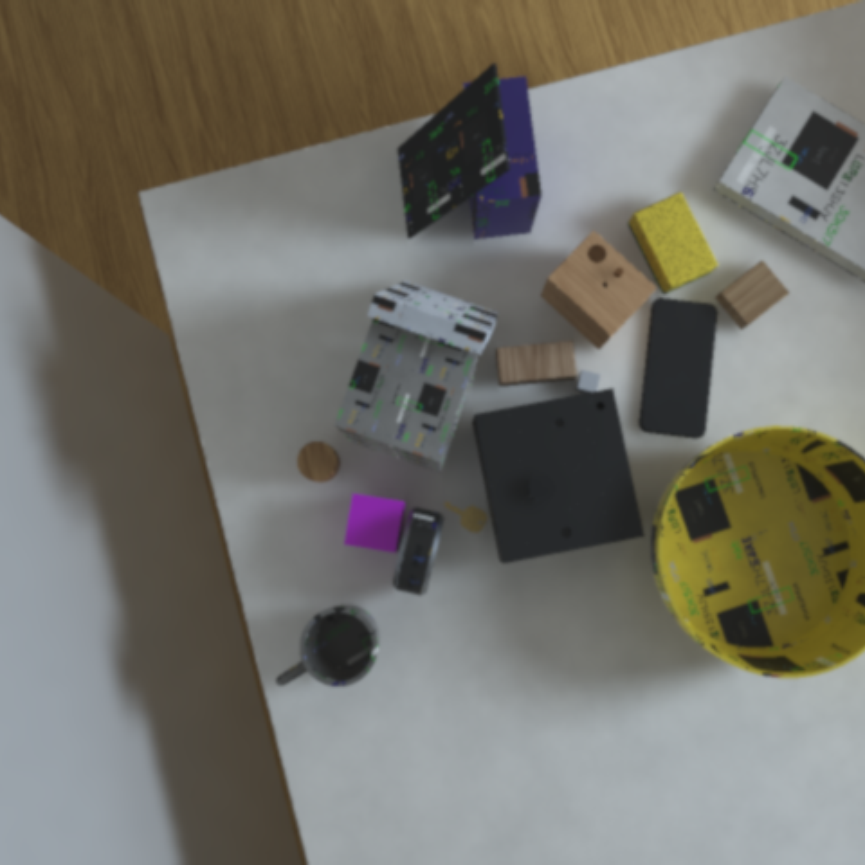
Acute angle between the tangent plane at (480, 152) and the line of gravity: 29°
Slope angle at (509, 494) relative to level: 0°
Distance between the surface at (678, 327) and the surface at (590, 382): 11.5cm
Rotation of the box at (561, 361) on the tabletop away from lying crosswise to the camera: 6°
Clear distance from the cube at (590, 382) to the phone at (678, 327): 4.8cm
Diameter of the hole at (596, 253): 1.9cm
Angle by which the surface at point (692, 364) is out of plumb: 90°
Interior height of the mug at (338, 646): 7.0cm
